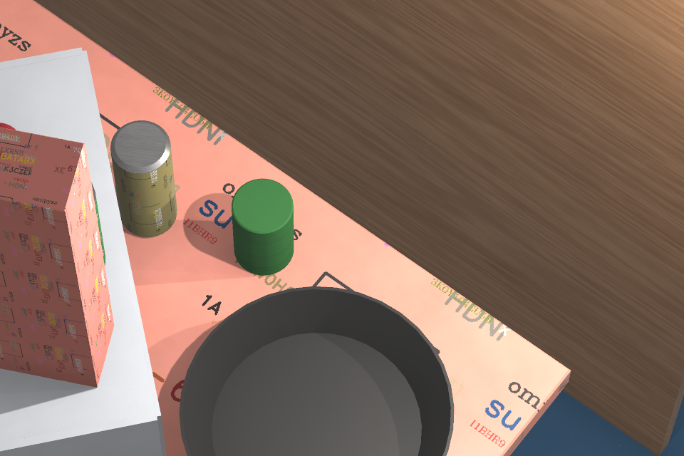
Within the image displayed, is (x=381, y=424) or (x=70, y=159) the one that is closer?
(x=70, y=159)

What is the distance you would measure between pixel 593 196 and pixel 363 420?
1.631 feet

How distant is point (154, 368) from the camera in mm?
2404

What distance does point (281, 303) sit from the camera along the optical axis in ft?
7.853

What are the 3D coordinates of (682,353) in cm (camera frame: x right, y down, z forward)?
(37.0, 13.6, 290.8)

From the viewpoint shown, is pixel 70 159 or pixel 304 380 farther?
pixel 304 380

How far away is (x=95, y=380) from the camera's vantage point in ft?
6.755

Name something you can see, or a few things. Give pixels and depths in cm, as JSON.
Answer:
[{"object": "can", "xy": [144, 178], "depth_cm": 235.4}]

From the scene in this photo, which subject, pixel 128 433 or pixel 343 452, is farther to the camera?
pixel 343 452

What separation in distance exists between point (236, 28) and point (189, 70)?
0.640 ft

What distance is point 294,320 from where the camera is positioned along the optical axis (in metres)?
2.407

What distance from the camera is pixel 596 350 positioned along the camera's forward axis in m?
3.049

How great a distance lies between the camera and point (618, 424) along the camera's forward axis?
10.399ft

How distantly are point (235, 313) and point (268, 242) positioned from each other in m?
0.070

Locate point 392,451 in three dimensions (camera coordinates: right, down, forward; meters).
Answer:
(0.045, 0.197, 2.366)

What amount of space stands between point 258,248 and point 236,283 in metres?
0.062

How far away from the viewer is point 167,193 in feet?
7.879

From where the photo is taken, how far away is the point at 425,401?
2.378m
